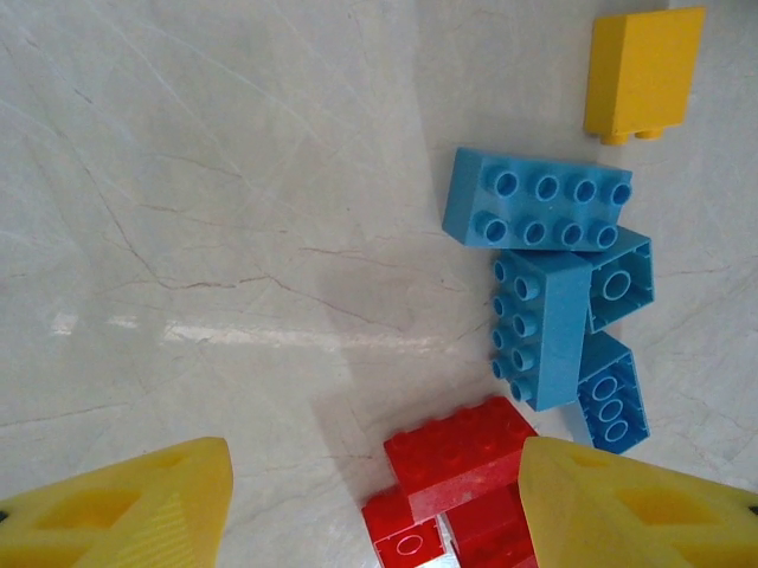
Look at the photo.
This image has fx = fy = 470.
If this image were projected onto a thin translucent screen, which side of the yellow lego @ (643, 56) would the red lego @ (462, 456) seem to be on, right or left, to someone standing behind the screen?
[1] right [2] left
1
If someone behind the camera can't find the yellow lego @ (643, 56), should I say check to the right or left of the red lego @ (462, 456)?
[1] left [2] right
2
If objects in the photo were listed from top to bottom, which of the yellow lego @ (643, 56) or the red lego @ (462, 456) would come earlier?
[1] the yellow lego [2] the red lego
1
